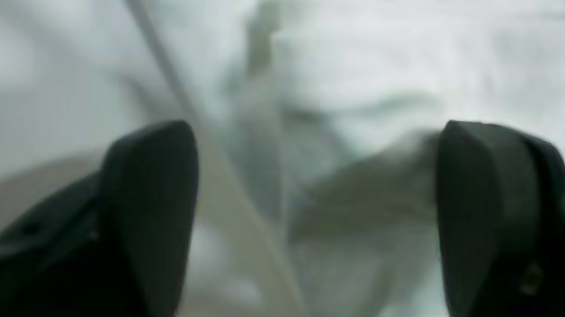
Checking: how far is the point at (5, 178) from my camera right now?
About 0.152 meters.
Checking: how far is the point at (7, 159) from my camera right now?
About 0.150 meters.
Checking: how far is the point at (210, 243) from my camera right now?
About 0.151 meters.
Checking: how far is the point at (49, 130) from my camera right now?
About 0.147 meters.
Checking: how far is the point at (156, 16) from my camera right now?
About 0.133 meters.
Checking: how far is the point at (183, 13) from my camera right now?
About 0.131 meters.
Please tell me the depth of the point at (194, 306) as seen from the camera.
About 0.157 meters.
